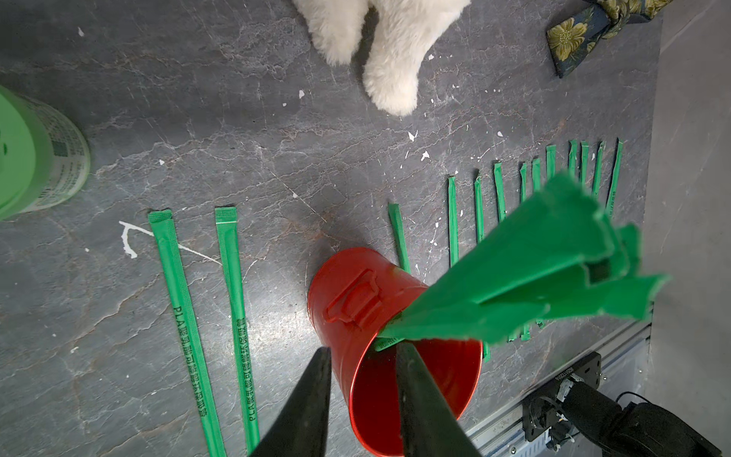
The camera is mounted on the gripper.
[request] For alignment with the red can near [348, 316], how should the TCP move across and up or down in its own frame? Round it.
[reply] left by 1 centimeter and down by 3 centimeters
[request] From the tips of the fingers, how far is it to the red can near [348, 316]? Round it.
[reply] 6 centimeters
